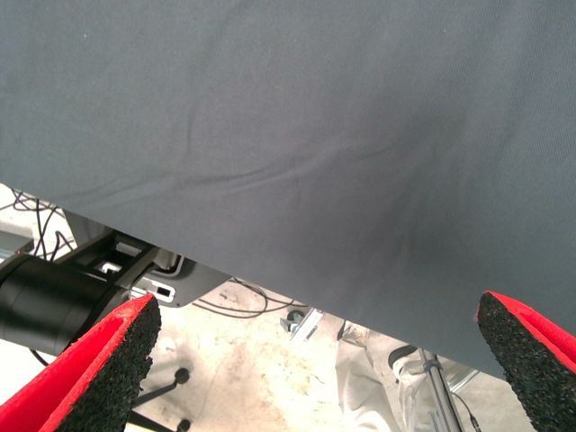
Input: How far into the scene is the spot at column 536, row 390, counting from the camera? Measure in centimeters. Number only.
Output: 7.5
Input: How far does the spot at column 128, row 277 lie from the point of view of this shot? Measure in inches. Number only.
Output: 24.9
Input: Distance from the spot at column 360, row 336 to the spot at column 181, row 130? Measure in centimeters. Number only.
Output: 137.6
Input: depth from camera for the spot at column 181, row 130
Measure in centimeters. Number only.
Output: 21.6
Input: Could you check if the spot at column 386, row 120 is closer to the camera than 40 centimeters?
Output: Yes
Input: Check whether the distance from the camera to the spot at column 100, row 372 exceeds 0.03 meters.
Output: Yes
